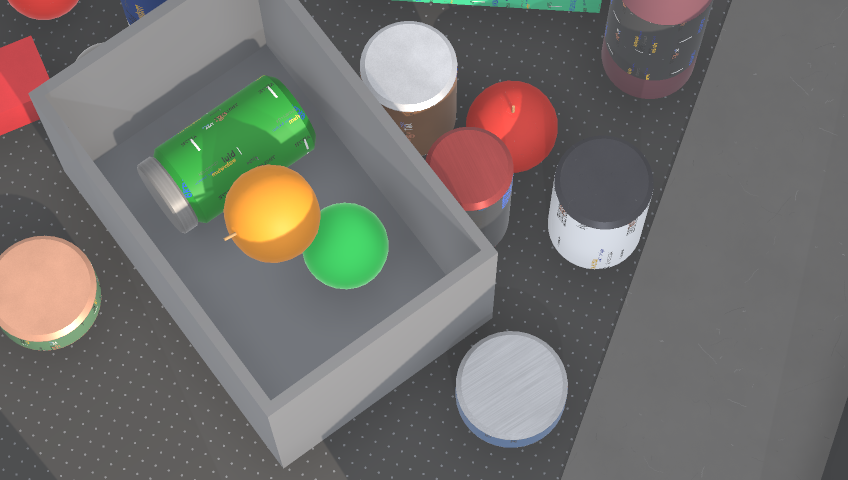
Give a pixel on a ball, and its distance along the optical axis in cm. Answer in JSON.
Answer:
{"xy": [347, 246], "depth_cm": 171.6}

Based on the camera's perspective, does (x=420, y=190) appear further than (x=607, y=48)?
No

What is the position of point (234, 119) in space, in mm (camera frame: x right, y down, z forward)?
(-146, -93, 1743)

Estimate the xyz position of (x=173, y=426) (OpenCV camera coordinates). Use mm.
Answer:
(-192, 143, 1744)

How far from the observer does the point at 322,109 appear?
1799 mm

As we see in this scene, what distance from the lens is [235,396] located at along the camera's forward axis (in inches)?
67.16

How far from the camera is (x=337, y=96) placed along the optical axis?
1.715m

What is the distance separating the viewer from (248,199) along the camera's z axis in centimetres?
168.1

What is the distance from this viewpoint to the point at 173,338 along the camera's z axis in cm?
176.5

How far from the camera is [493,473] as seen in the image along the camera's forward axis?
1.731 meters

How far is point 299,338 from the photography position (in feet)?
5.779

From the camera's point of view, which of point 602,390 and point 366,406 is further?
point 602,390

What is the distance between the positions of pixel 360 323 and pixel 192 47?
0.819 feet

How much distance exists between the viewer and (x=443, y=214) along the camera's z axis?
1.644 m

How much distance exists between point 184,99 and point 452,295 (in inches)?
12.86

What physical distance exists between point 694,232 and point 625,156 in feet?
2.701

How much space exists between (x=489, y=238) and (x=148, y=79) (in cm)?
28.9

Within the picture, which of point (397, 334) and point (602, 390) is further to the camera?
point (602, 390)
